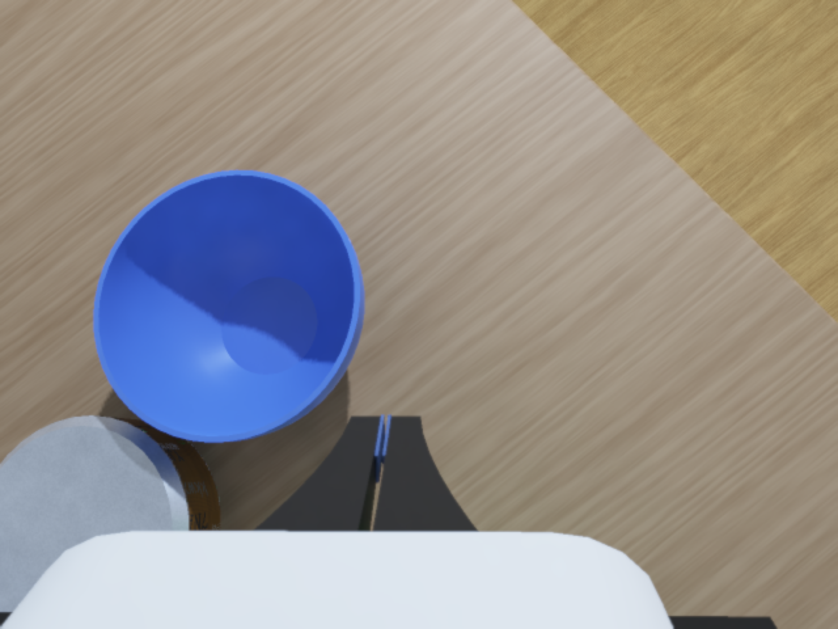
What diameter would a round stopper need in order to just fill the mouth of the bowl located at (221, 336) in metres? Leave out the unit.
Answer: 0.094
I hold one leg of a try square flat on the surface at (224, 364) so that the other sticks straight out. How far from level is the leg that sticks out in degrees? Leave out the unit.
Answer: 54
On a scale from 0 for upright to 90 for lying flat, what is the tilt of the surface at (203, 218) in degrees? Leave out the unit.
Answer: 23
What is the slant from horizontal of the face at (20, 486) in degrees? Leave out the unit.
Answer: 0
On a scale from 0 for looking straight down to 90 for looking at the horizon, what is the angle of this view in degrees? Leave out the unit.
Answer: 14
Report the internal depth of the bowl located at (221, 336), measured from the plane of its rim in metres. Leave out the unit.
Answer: 0.045
